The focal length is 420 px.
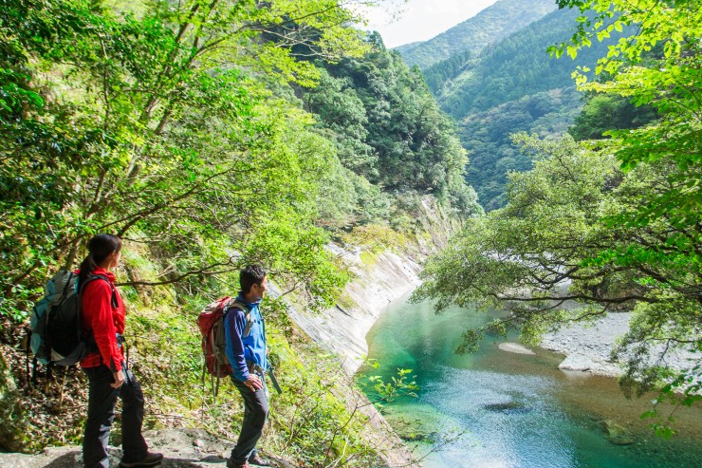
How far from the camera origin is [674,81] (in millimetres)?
3587

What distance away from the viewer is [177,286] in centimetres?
726

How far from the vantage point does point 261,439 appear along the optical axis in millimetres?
5521

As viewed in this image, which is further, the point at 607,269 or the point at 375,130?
the point at 375,130

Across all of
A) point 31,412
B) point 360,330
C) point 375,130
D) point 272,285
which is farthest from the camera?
point 375,130

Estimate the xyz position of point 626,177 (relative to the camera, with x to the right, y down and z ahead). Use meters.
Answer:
(6.78, -1.37, 9.39)

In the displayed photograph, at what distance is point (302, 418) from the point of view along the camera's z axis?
5923 millimetres

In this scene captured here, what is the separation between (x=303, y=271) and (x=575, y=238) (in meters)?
6.40

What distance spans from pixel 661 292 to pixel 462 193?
171 ft

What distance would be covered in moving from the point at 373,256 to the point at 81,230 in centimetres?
2798

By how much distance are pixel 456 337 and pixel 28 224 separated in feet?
64.5

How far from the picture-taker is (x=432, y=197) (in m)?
48.9

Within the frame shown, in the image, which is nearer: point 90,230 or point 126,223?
point 90,230

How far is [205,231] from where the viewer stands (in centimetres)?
532

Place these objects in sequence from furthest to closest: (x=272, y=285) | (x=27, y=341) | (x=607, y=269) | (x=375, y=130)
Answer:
1. (x=375, y=130)
2. (x=272, y=285)
3. (x=607, y=269)
4. (x=27, y=341)

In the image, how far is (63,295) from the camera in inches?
135

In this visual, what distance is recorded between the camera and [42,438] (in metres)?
4.45

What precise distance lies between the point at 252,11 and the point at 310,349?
590 cm

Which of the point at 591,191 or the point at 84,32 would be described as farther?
the point at 591,191

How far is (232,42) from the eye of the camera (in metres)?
6.84

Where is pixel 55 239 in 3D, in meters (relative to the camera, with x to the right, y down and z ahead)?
(-2.23, 0.02, 3.71)

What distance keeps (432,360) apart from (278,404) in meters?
13.2

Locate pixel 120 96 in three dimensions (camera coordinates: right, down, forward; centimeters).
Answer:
(-217, -136, 440)
